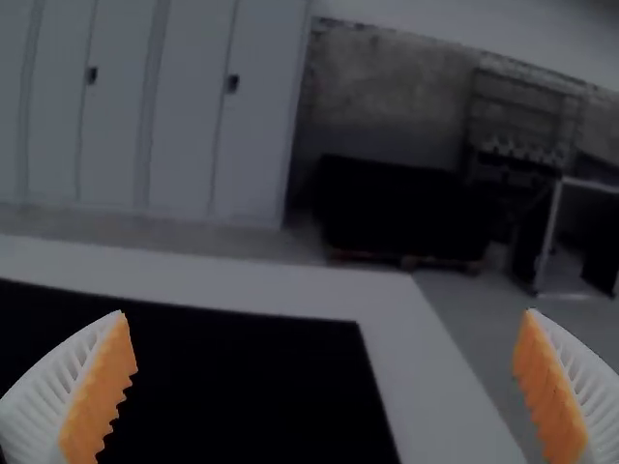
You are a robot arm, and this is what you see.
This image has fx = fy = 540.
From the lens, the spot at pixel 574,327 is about 276.0 centimetres away.
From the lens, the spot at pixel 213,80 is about 318.7 centimetres away.
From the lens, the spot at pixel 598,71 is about 364.2 centimetres away.
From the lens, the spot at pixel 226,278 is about 106.6 centimetres away.
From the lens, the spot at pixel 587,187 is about 298.5 centimetres away.
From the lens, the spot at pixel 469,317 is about 274.8 centimetres away.
